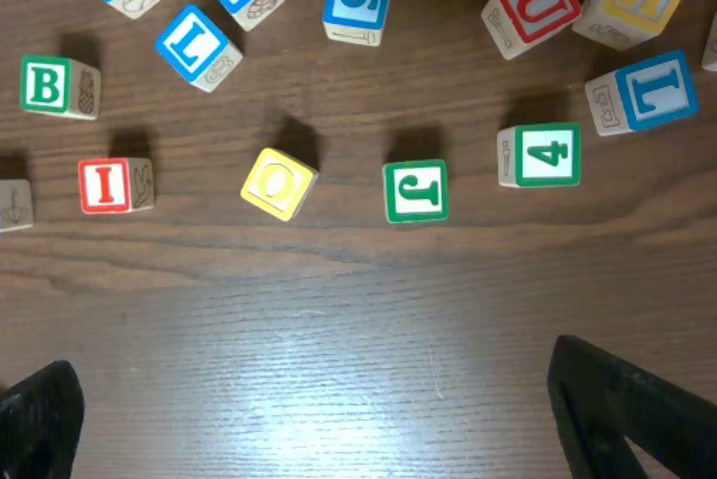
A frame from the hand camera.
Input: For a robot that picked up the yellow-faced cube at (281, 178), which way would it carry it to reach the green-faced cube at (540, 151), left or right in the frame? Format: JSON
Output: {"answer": "right"}
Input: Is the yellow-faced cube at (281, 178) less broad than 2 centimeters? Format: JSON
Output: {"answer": false}
